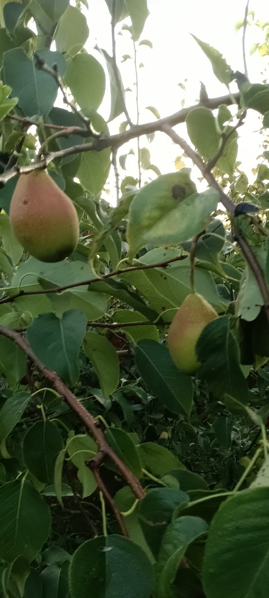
Prompt: What size is the pear stem seen at (x=193, y=259) along its longest edge, in centimetres?
Response: 4.7

Prompt: distance from the leaf seen at (x=168, y=212) to the pear stem seen at (x=193, y=259), in centimetres?
Response: 7.7

Prompt: is the leaf seen at (x=168, y=212) over 2 cm wide
Answer yes or no.
Response: yes

Prompt: quick check: the leaf seen at (x=168, y=212) or the pear stem seen at (x=193, y=259) closer to cam?
Response: leaf

Prompt: Is the breadth of the green-yellow pear seen at (x=43, y=217) smaller than 3 cm? Answer yes or no.
Response: no

